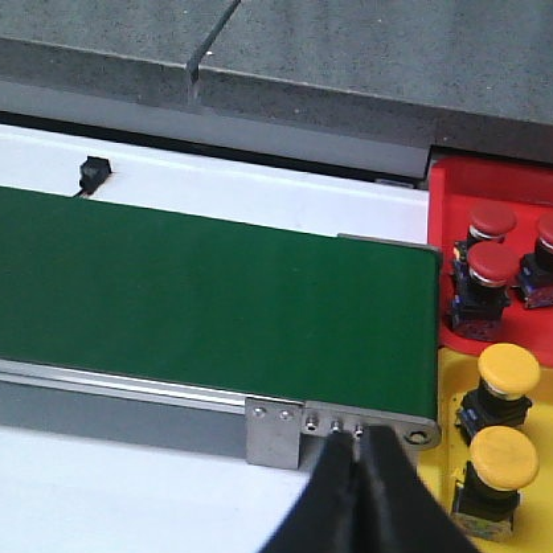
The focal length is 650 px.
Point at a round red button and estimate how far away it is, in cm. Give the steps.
Location: (494, 261)
Edge pixels: (469, 250), (515, 273)
Size in the image = √((515 − 469)² + (273 − 250)²) = 51 px
Actual size ≈ 3.6 cm
Depth = focal length × actual size / size in the image = 650 × 3.6 / 51 = 45.9 cm
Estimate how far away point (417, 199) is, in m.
0.637
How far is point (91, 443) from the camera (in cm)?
41.8
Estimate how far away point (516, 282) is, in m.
0.554
